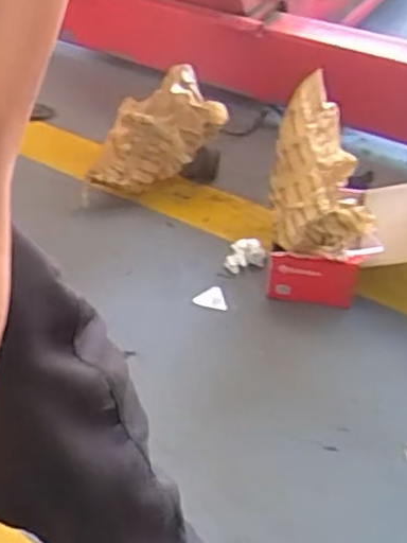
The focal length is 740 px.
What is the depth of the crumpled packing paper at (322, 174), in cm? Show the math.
Edge pixels: (296, 88), (344, 253)
Actual size: about 23.1 cm
Size in the image = sqrt((344 - 296)^2 + (253 - 88)^2) = 172 px
Depth = focal length * actual size / size in the image = 740 * 23.1 / 172 = 99.4 cm
